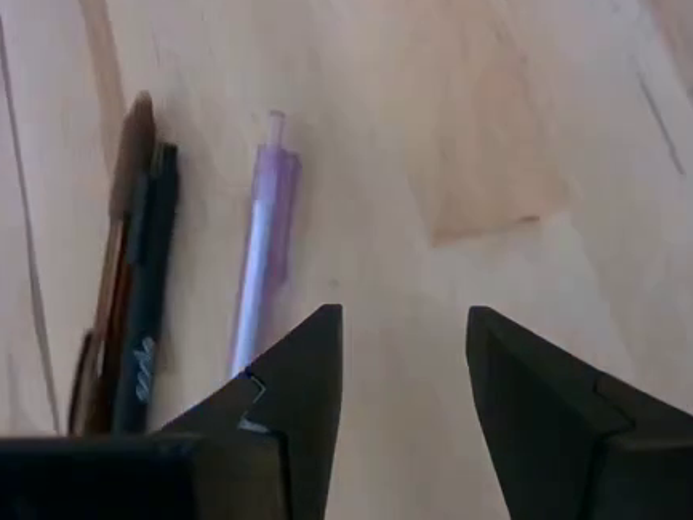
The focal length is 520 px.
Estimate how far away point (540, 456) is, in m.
0.072
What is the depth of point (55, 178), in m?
0.185
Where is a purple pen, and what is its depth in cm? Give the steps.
Position in the image: (261, 256)
Opposite edges: (246, 243), (289, 248)
Span in pixels = √((289 - 246)² + (248 - 243)²) = 43 px
Real span ≈ 1.4 cm
Depth = focal length × real span / span in pixels = 520 × 1.4 / 43 = 16.9 cm
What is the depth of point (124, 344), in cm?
16.3
